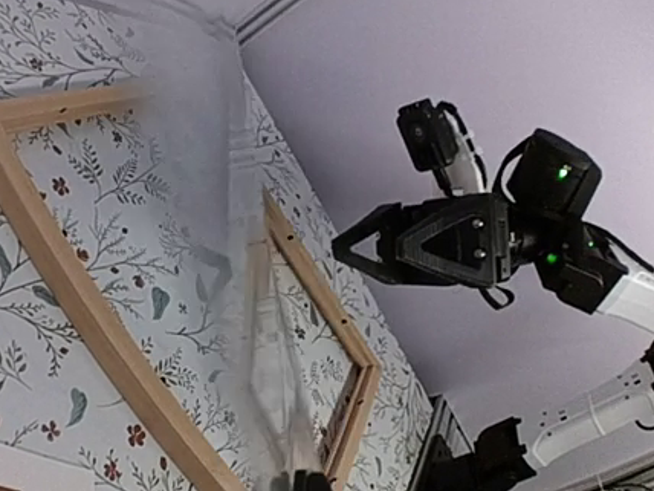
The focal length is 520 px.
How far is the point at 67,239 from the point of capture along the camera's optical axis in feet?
1.17

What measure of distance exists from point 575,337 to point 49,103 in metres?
0.81

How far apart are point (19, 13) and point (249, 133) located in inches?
14.74

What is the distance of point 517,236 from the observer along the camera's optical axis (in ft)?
1.37

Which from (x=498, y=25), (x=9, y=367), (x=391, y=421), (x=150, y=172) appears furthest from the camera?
(x=498, y=25)

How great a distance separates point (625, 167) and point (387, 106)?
397mm

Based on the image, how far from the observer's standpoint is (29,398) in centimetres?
27.0

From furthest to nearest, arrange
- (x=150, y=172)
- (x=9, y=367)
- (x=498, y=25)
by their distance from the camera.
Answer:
1. (x=498, y=25)
2. (x=150, y=172)
3. (x=9, y=367)

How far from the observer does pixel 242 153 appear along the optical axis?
671mm

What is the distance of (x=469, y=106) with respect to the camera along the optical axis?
0.78 m

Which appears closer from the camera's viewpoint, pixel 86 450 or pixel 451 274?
pixel 86 450

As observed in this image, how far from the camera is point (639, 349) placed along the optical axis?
75.0 cm

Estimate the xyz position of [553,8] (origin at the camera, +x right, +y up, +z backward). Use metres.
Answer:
(0.359, 0.363, -0.703)

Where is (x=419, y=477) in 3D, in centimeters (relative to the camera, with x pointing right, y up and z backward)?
(13.0, -31.8, -66.2)

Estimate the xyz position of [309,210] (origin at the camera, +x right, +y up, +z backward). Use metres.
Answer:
(-0.026, 0.052, -0.773)

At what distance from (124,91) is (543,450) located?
0.65 m

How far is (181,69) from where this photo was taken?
636mm

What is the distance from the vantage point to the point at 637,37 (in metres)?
0.67

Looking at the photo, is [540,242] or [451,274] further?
[540,242]

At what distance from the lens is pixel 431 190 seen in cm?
81.3

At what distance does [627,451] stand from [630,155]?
0.52 m

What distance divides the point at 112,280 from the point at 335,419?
0.30 m

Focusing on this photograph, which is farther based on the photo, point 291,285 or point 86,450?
point 291,285
